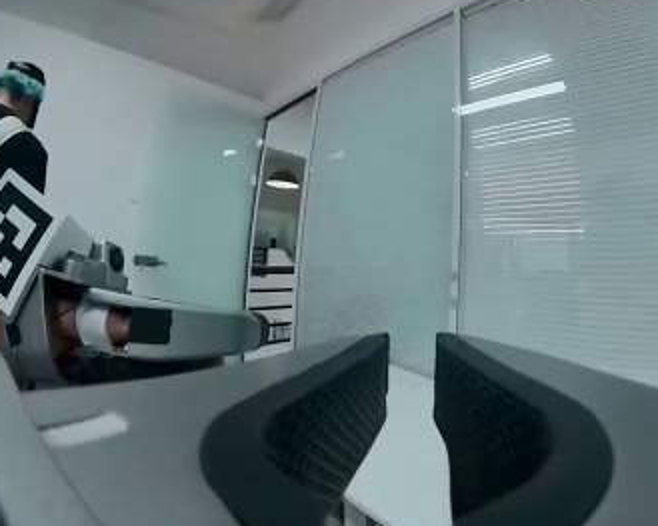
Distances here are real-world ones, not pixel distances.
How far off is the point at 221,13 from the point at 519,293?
3.353 metres

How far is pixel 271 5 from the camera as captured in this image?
93.41 inches

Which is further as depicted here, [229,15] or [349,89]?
[229,15]

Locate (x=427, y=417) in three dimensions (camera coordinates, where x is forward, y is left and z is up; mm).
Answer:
(869, -268, -476)

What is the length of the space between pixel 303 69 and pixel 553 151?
2.043m

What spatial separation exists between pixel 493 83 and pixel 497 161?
1.138 ft

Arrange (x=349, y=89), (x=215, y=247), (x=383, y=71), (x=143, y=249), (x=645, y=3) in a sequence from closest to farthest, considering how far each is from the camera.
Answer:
(x=645, y=3) → (x=383, y=71) → (x=349, y=89) → (x=143, y=249) → (x=215, y=247)

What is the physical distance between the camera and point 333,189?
5.743 feet

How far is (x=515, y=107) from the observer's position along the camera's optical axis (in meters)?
0.878

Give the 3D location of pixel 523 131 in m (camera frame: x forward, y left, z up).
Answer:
(0.863, -0.687, 0.464)

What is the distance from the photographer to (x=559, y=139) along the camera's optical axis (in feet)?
2.487

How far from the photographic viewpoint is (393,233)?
1.370m

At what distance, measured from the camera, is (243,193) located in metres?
2.718

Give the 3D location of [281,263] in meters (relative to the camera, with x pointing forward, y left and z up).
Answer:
(2.885, 0.438, -0.004)

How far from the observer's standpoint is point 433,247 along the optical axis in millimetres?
1191

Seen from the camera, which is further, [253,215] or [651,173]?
[253,215]

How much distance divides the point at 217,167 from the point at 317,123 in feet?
3.615

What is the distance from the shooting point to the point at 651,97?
0.485 m

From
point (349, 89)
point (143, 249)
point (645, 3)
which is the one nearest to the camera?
point (645, 3)

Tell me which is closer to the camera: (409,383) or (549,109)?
(549,109)

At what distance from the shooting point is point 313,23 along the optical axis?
2095 mm

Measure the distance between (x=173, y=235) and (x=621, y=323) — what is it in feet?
9.252

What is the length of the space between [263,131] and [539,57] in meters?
2.441
